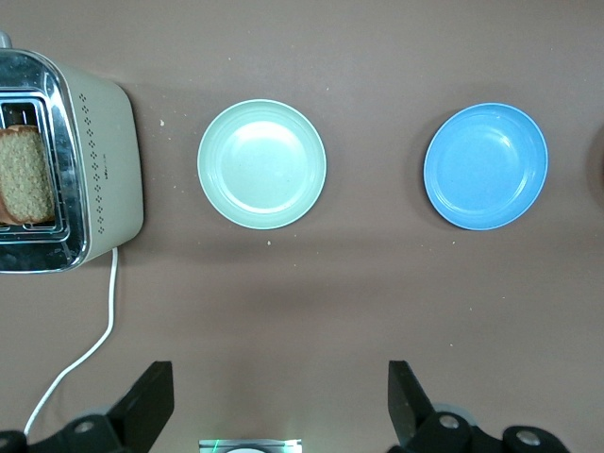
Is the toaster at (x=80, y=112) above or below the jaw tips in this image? above
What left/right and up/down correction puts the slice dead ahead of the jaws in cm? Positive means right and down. (-29.7, -8.5)
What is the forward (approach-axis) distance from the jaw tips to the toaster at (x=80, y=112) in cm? 26.8
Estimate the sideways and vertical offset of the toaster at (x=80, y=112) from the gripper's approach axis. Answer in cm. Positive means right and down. (-24.8, -17.5)
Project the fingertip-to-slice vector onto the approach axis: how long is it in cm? 24.2
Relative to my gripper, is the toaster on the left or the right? left
